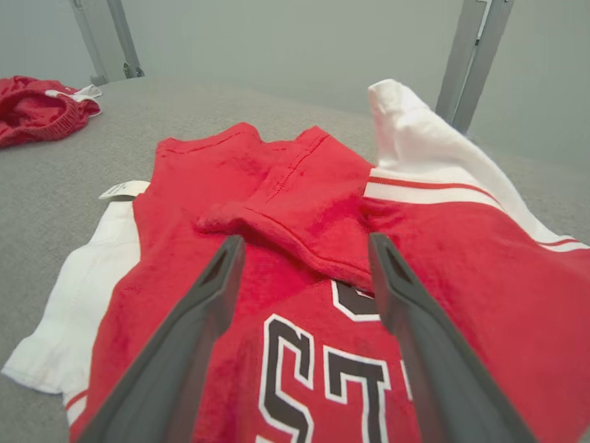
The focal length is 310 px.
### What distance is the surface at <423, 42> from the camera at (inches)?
Somewhere near 22.1 in.

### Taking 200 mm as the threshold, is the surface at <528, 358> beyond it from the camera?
no

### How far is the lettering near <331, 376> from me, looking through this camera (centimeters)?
The camera is 13.3 cm from the lettering near <331, 376>.

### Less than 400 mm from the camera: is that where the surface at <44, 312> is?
yes

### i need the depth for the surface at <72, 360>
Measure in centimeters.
It's 15.7 cm away.

